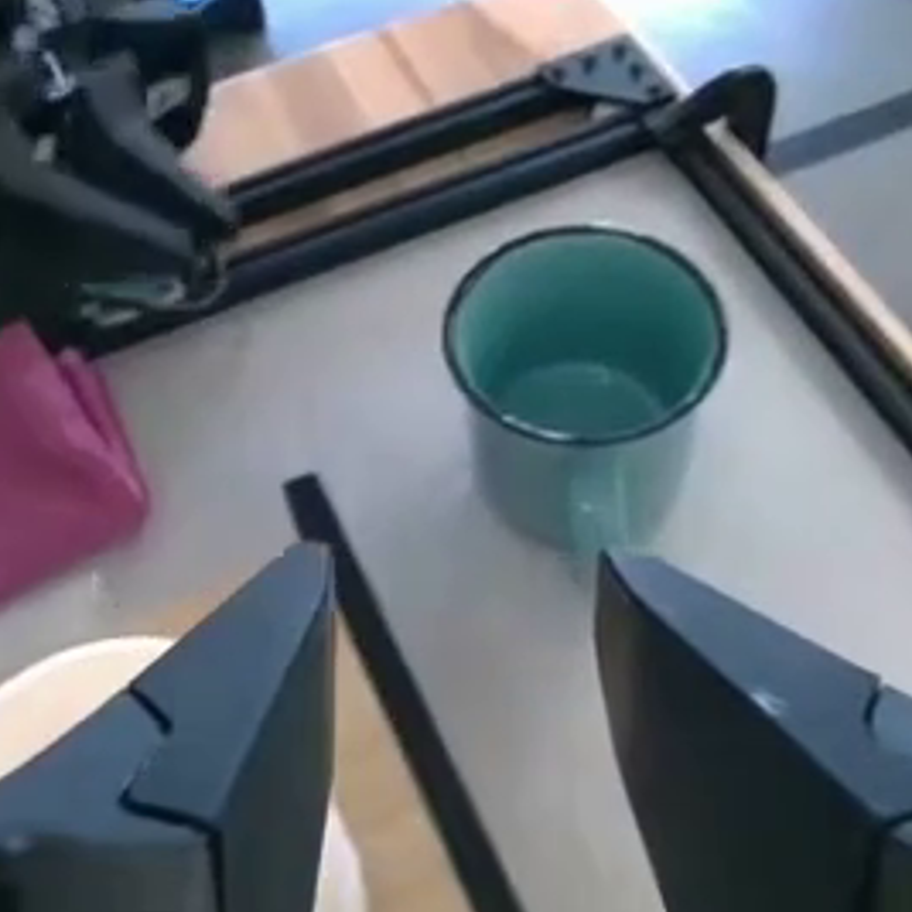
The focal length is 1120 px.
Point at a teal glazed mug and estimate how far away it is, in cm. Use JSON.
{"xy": [585, 319], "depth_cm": 50.6}
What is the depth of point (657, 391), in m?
0.506
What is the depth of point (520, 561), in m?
0.499
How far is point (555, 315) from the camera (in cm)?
50.4
